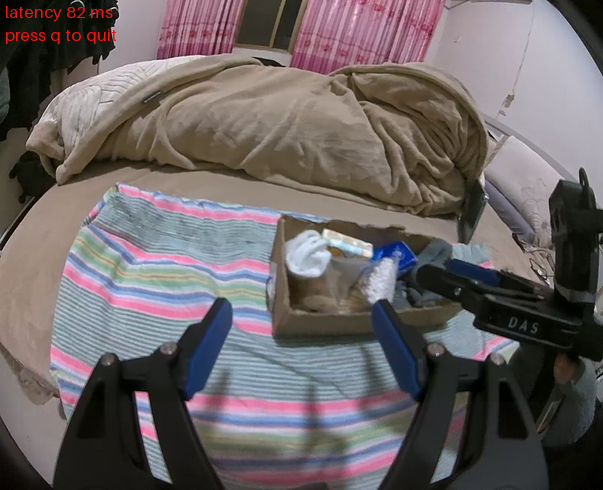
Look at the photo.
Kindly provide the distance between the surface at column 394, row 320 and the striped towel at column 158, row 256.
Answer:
28.7 cm
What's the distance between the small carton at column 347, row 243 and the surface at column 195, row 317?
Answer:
19.0 cm
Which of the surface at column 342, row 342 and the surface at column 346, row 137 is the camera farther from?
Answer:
the surface at column 346, row 137
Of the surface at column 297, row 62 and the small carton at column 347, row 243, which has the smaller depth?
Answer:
the small carton at column 347, row 243
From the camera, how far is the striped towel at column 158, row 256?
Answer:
26.6 cm
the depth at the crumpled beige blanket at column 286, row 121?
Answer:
41.6 cm
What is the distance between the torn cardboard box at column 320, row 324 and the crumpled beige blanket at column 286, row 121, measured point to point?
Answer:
38.7 cm
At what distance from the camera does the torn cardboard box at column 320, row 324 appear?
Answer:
20.3 cm
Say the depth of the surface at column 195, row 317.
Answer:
22.0 cm
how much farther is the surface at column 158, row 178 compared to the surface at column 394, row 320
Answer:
30.0 cm
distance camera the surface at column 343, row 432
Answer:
16.6 cm
